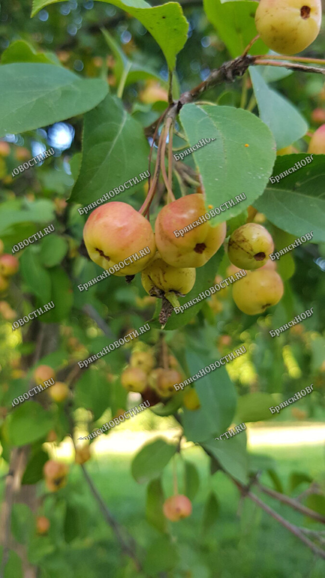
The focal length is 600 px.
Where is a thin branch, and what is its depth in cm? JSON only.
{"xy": [113, 523], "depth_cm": 52.8}
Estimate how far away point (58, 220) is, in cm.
42.9
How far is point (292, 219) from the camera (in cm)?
23.0
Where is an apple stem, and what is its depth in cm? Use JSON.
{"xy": [175, 476], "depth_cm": 42.6}
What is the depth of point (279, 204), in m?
0.235
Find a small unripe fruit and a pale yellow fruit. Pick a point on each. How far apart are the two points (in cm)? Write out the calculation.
Small unripe fruit: pixel (190, 239), depth ≈ 19.9 cm
Pale yellow fruit: pixel (258, 291), depth ≈ 25.5 cm
Offset across the image ≈ 3.6 cm
Depth offset = 25.5 - 19.9 = 5.6 cm
Total distance = sqrt(offset across the image^2 + depth offset^2) = sqrt(3.6^2 + 5.6^2) = 6.7 cm
